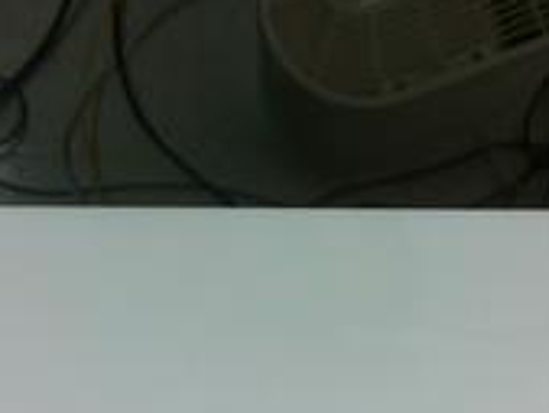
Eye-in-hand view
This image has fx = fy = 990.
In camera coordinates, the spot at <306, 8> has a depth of 39.0 in.
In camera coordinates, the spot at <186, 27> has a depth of 56.9 in.
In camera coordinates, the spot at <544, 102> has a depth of 55.7 in.
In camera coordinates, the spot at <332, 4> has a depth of 39.0 in.
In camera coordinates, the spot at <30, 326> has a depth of 17.7 in.
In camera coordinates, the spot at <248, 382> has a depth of 17.6 in.
